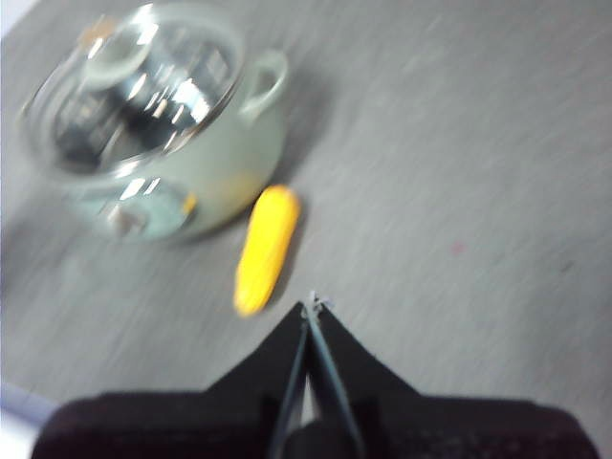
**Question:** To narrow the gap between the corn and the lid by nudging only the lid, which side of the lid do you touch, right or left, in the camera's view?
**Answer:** left

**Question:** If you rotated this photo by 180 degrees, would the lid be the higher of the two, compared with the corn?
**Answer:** no

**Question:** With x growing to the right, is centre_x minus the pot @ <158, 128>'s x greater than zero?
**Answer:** yes

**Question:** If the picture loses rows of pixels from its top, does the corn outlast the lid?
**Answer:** yes

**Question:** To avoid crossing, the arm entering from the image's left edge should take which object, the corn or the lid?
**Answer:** the lid

